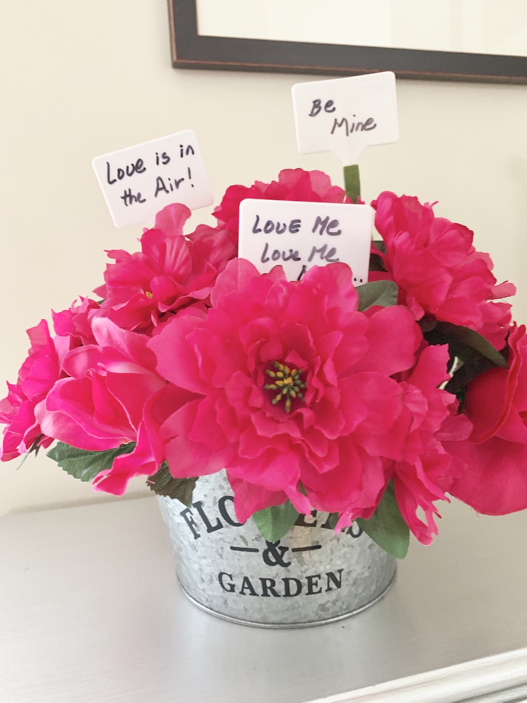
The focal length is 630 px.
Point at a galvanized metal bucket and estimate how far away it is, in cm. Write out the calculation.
Pixel: (270, 568)
Edges: (171, 538), (386, 591)
Size in pixels = sqrt((386 - 171)**2 + (591 - 538)**2) = 221 px
Physical size ~ 14.9 cm
Depth = focal length * physical size / size in pixels = 630 * 14.9 / 221 = 42.5 cm
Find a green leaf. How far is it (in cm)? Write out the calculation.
Pixel: (86, 459)
Edges: (50, 458), (133, 451)
Size in pixels = sqrt((133 - 50)**2 + (458 - 451)**2) = 83 px
Physical size ~ 5.2 cm
Depth = focal length * physical size / size in pixels = 630 * 5.2 / 83 = 39.5 cm
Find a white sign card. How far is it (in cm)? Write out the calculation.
Pixel: (305, 236)
Edges: (240, 230), (370, 240)
Size in pixels = sqrt((370 - 240)**2 + (240 - 230)**2) = 130 px
Physical size ~ 7.7 cm
Depth = focal length * physical size / size in pixels = 630 * 7.7 / 130 = 37.3 cm
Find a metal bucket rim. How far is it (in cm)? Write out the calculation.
Pixel: (288, 624)
Edges: (197, 607), (385, 595)
Size in pixels = sqrt((385 - 197)**2 + (607 - 595)**2) = 188 px
Physical size ~ 13.0 cm
Depth = focal length * physical size / size in pixels = 630 * 13.0 / 188 = 43.6 cm
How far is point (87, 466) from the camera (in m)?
0.401
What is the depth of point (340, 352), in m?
0.317
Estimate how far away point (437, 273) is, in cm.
36.3
